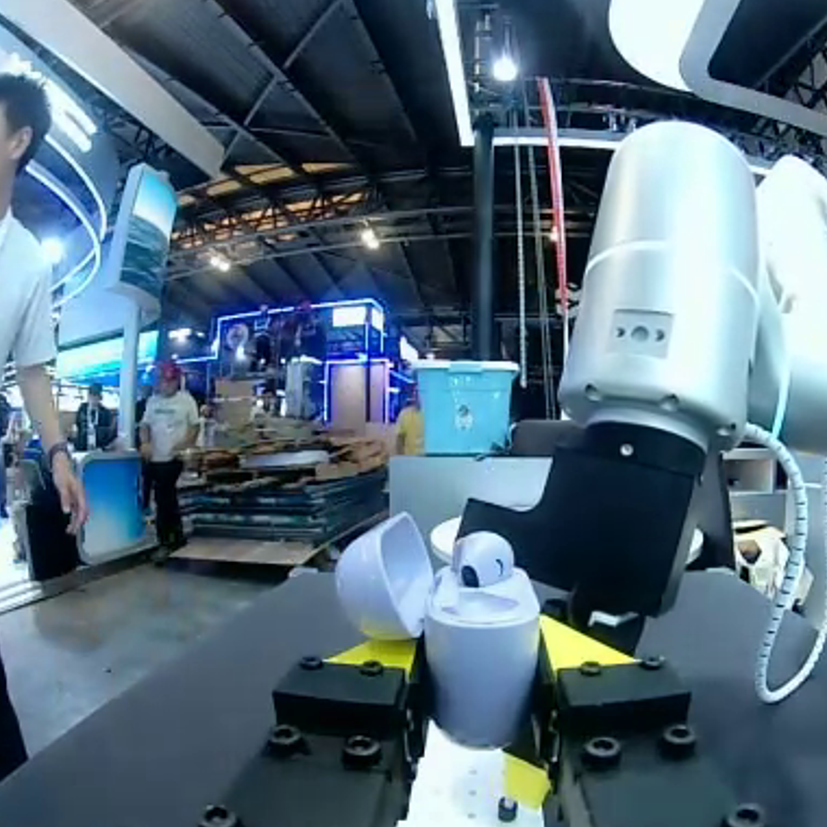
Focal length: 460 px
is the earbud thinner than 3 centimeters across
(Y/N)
Y
